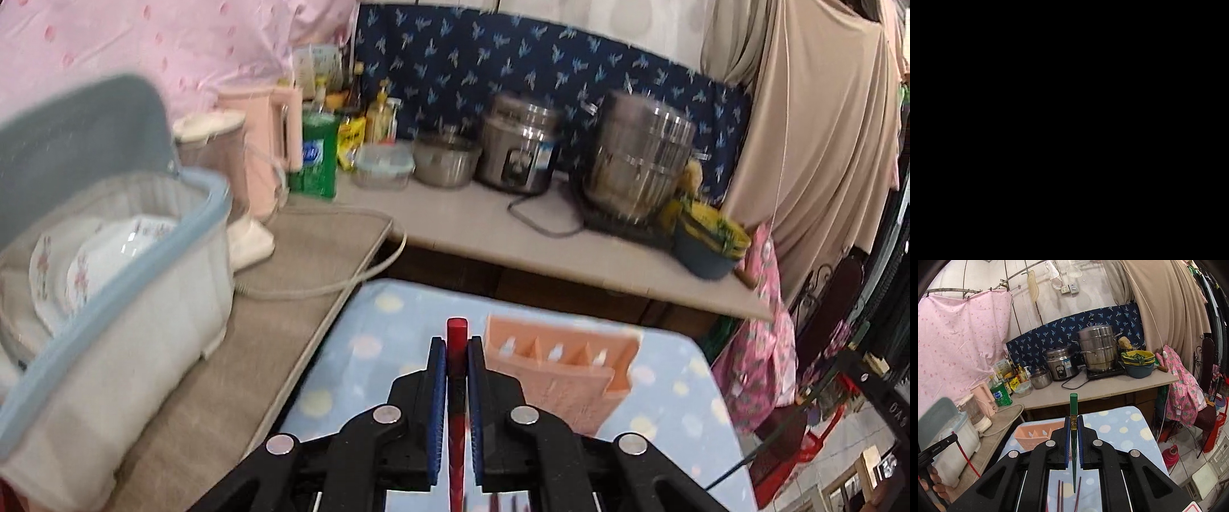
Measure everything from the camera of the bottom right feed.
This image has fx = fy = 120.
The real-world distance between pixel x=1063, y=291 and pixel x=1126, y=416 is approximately 123.3 centimetres.
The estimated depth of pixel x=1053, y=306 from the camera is 102.3 centimetres.
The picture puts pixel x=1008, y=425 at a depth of 56.8 centimetres.
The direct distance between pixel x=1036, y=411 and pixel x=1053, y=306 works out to 104.8 centimetres.
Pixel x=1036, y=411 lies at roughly 87.0 centimetres from the camera.
